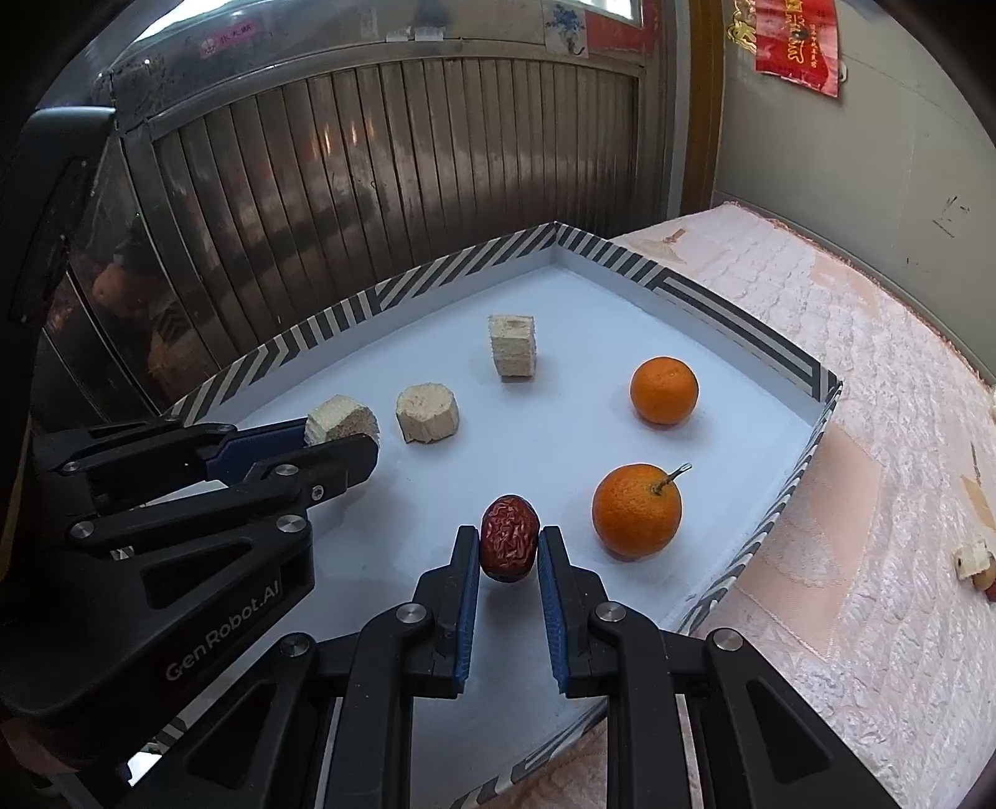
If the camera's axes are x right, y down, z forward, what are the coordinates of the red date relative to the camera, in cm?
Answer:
(0.3, 2.5, 11.7)
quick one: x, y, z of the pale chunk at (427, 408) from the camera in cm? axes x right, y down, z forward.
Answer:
(-3.1, -1.5, 16.3)
